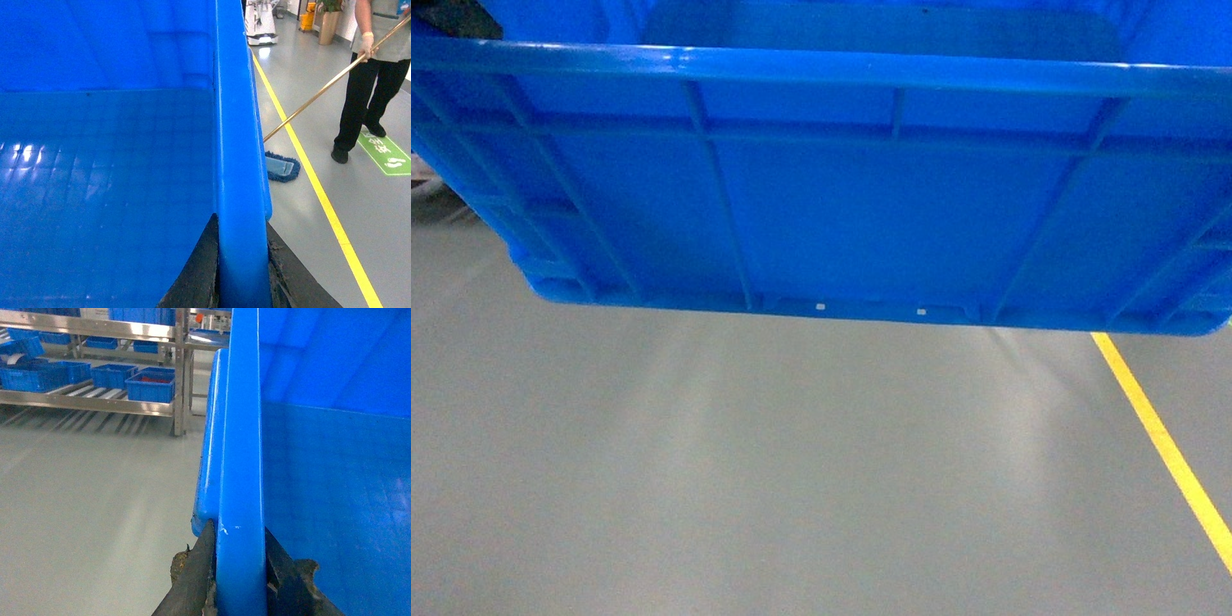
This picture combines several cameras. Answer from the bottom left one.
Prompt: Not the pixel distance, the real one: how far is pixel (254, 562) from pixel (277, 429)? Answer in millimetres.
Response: 237

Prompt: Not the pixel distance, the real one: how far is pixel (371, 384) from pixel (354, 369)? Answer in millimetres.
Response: 34

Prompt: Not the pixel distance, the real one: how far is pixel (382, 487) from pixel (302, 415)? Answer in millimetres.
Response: 119

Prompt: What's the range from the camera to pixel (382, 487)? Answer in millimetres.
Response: 285

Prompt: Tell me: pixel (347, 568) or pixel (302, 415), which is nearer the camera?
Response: pixel (347, 568)

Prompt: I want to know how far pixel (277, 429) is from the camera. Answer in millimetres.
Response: 294

